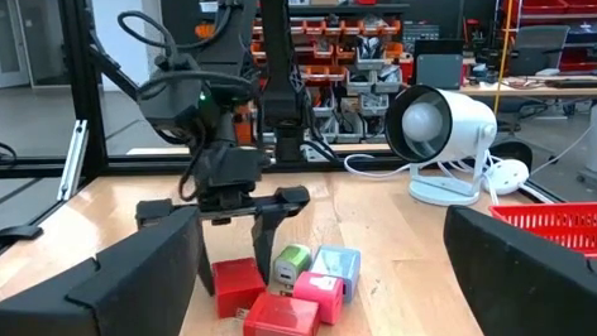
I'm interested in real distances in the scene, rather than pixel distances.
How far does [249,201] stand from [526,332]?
1.179ft

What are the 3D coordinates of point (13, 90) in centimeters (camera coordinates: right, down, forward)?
(-368.8, -100.4, 505.7)

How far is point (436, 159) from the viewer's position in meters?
0.54

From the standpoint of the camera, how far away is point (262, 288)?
0.38m

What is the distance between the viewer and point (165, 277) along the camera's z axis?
81 millimetres

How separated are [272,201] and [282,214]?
0.02m

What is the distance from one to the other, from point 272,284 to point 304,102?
1.262ft

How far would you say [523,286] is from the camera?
78 mm

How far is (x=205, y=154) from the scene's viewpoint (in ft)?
1.28

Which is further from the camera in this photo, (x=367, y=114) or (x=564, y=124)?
(x=564, y=124)

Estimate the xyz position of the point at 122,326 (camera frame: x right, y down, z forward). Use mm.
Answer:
(-29, 26, 66)

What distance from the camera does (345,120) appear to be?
2.32 meters

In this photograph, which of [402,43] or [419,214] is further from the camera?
[402,43]

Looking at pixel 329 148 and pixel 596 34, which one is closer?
pixel 329 148

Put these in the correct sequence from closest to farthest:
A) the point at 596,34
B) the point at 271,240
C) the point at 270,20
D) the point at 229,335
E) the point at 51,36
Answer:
the point at 229,335 → the point at 271,240 → the point at 270,20 → the point at 596,34 → the point at 51,36

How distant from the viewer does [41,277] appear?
430 mm

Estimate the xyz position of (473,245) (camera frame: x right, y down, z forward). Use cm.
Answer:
(3.9, 1.7, 9.4)

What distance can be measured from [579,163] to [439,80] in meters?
1.78

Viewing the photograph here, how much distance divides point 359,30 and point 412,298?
193.0cm

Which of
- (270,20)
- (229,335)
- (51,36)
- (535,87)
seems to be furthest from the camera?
(51,36)

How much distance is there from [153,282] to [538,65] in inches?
139.35

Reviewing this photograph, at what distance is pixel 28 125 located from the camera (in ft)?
11.37

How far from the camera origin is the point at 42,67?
4.71 meters
